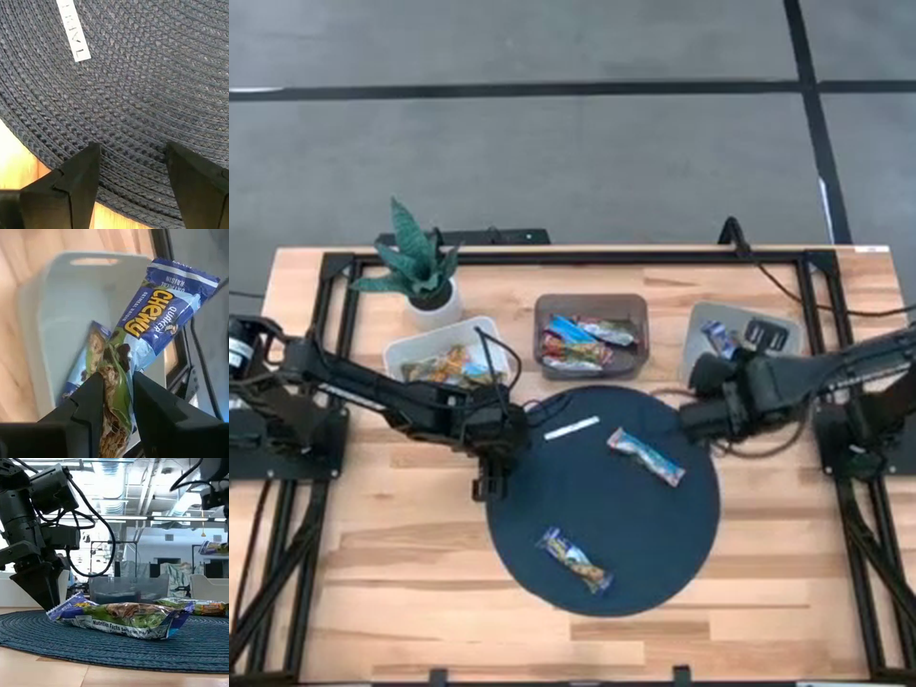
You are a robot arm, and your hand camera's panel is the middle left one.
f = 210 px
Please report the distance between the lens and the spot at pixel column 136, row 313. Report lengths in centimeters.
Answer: 11.4
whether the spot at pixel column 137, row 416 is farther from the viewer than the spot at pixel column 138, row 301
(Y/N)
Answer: N.
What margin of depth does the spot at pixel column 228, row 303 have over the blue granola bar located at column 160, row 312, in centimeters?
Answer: 291.0
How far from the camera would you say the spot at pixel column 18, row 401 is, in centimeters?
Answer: 20.8
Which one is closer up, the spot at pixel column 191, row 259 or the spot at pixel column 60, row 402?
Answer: spot at pixel column 60, row 402
